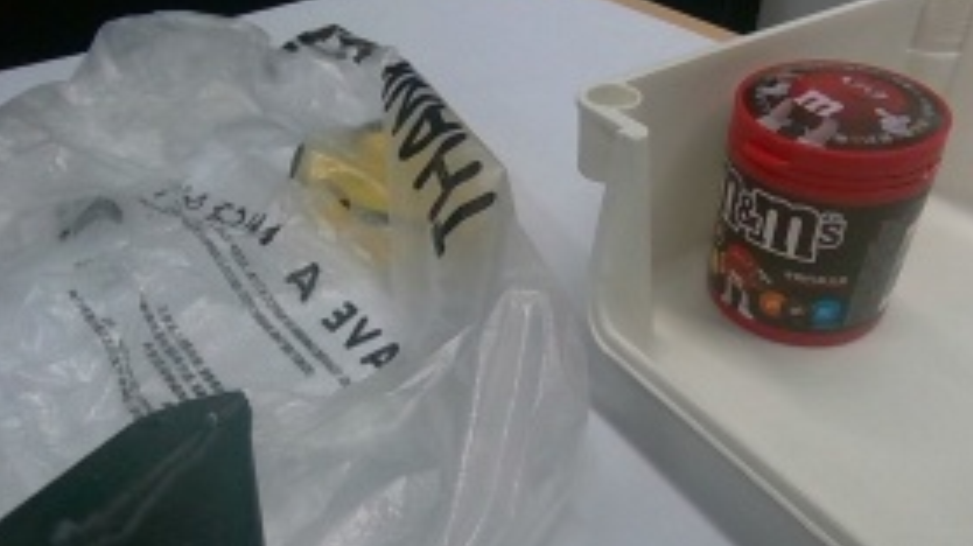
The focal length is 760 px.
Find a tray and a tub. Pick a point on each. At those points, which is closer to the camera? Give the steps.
Tray: at (950, 376), depth ~ 25.3 cm
Tub: at (820, 201), depth ~ 22.1 cm
Depths: 22.1 < 25.3
Closer: tub
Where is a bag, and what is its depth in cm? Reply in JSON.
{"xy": [166, 288], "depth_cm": 27.0}
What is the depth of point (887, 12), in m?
0.29
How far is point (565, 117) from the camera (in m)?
0.39
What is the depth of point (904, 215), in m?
0.23
